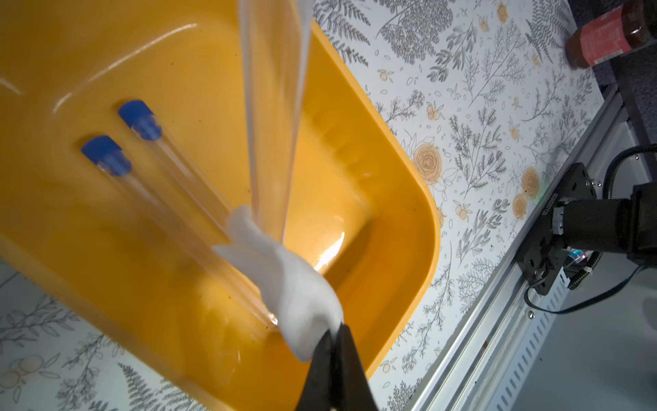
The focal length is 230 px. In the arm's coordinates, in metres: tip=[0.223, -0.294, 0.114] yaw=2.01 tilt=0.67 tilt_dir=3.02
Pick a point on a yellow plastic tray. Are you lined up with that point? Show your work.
Yellow plastic tray: at (87, 54)
Spot straight below the gripper: (285, 284)
Error right in the picture ~ -0.117 m
Error up in the picture ~ 0.131 m
Picture right, in the arm's axes = (cos(yaw), sin(yaw)) = (cos(2.01), sin(2.01)) = (-0.425, 0.905)
Picture up, in the arm's axes = (-sin(yaw), cos(yaw)) = (-0.905, -0.425)
Move = error right * picture right + error up * picture up = -0.117 * (-0.425, 0.905) + 0.131 * (-0.905, -0.425) = (-0.069, -0.162) m
New position = tip + move = (0.223, -0.294) + (-0.069, -0.162) = (0.154, -0.456) m
Distance to move = sqrt((-0.069)**2 + (-0.162)**2) = 0.176 m
Lined up (within 0.02 m)? 0.176 >= 0.02, so no
